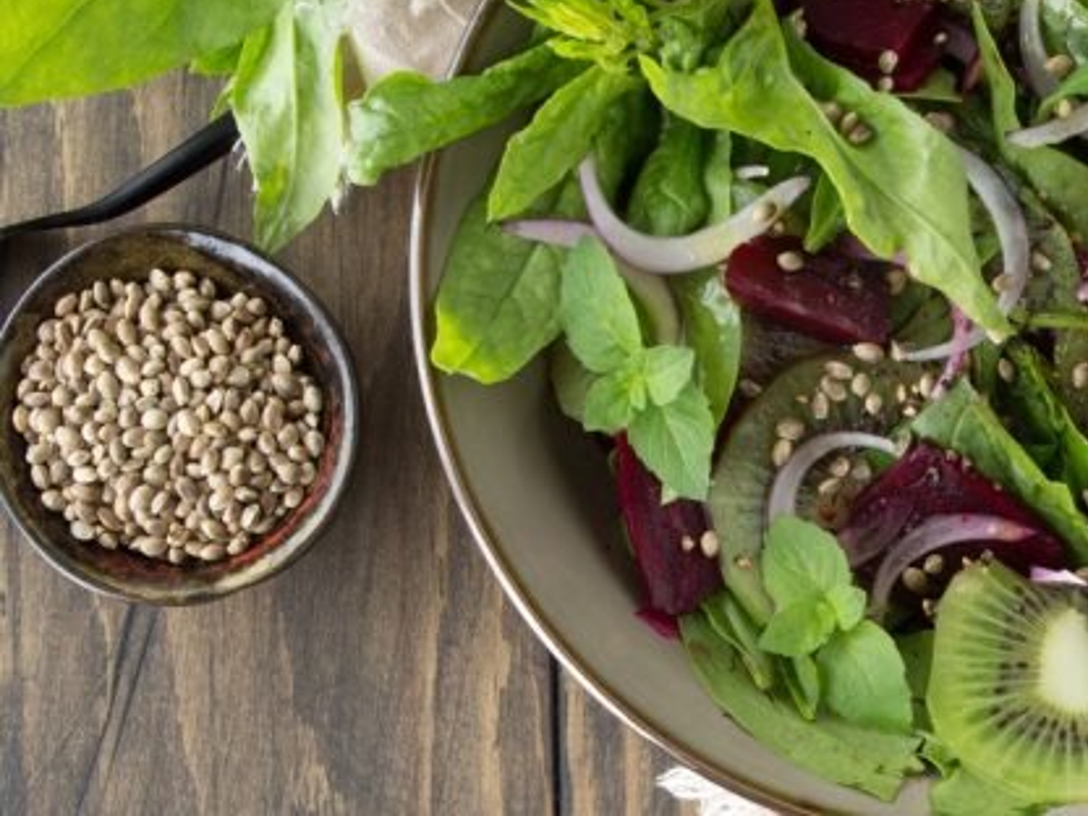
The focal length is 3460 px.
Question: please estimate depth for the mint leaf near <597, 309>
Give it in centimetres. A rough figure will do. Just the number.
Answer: 58

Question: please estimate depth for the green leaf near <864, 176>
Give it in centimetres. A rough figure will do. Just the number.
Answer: 56

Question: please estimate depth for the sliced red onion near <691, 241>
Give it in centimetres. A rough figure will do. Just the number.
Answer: 59

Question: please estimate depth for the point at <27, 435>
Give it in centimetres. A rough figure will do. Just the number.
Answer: 65

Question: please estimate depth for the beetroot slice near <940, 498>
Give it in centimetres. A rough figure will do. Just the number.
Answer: 59

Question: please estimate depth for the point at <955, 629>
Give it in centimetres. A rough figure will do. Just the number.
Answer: 58

